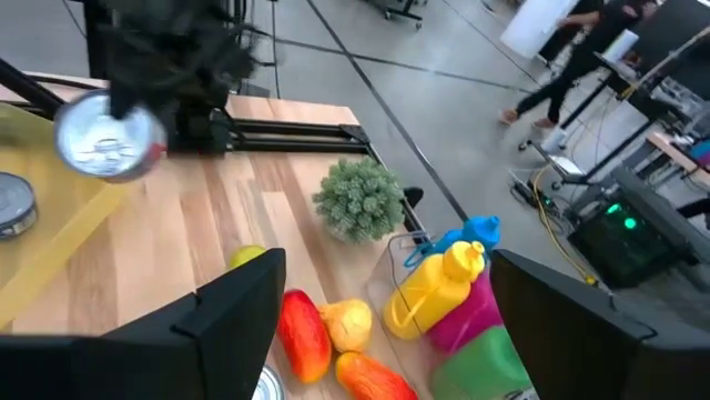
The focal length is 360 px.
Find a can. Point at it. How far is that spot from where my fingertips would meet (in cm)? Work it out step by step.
Where the fingertips would meet: at (389, 263), depth ~ 10.9 cm
Can: at (18, 209), depth ~ 41.3 cm
Forward = object depth - fingertip depth = 41.3 - 10.9 = 30.4 cm
Right of the fingertips ~ -39.8 cm
Down from the fingertips ~ -1.0 cm
Straight-line distance = sqrt(forward**2 + right**2 + down**2) = sqrt(30.4**2 + (-39.8)**2 + (-1.0)**2) = 50.1 cm
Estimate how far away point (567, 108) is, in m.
3.834
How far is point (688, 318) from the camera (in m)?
2.587
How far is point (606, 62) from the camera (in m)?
2.807
